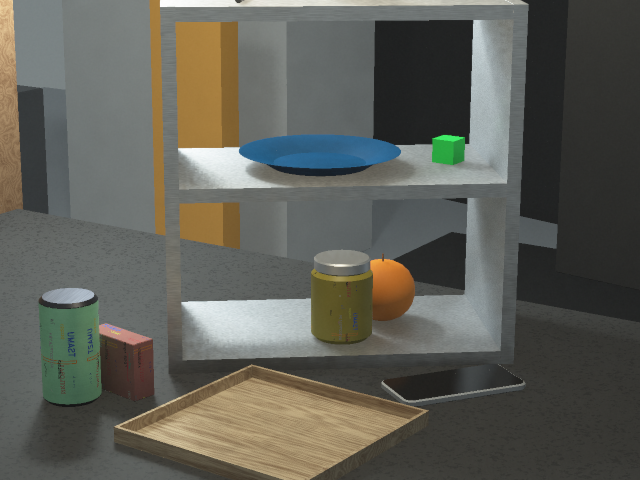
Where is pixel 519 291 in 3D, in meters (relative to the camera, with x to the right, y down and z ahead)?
(0.408, 0.105, 3.070)

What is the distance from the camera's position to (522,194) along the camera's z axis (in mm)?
5330

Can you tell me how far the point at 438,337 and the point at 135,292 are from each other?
1.537 feet

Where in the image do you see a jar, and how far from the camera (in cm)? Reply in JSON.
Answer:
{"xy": [341, 297], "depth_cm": 182.0}

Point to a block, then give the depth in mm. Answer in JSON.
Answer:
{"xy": [448, 149], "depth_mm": 1859}

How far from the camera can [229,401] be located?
1696 millimetres

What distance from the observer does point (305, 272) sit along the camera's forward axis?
2.197 metres

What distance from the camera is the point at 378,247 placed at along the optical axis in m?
4.948

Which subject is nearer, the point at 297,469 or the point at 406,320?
the point at 297,469

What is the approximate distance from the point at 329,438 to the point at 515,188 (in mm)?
391

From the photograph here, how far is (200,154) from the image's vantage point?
1.914m

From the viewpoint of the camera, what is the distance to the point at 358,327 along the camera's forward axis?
1.836 m

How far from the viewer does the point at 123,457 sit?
1553 millimetres

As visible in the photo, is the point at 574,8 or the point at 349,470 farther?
the point at 574,8

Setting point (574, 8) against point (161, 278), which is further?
point (161, 278)

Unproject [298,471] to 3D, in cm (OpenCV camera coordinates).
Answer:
(-2.2, 23.3, 151.4)

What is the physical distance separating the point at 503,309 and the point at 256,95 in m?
2.701

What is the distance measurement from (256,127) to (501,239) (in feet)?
8.870

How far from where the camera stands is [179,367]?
1.787 meters
